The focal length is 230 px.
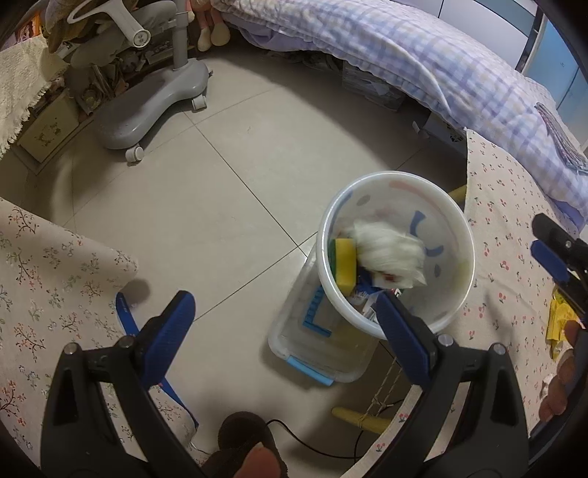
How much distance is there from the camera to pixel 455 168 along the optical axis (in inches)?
25.90

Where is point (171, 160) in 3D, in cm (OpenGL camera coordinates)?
(-37.4, 23.4, -64.8)

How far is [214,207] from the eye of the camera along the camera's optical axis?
577 mm

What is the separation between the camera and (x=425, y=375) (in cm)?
5.7

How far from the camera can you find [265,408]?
0.383 m

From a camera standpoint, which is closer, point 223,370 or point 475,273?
point 475,273

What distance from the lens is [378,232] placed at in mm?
267

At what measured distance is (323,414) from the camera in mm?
377

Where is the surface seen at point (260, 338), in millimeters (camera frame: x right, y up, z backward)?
(-55, -230, -451)

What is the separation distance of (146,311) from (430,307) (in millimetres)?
587

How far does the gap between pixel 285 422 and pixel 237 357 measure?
19.3 cm

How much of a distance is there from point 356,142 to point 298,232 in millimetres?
379

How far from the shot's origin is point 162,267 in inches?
20.03

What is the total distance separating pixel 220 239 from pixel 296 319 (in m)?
0.285

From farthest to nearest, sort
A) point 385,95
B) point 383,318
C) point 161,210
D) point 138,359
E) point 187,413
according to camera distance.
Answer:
1. point 385,95
2. point 161,210
3. point 187,413
4. point 383,318
5. point 138,359

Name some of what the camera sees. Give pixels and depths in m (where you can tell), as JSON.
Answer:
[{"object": "cherry-print cloth", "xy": [504, 294]}, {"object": "clear plastic box", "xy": [316, 346]}, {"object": "tiled floor", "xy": [221, 177], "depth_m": 0.616}]

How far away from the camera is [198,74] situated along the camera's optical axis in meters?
0.726

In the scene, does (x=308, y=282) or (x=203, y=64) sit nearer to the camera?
(x=308, y=282)
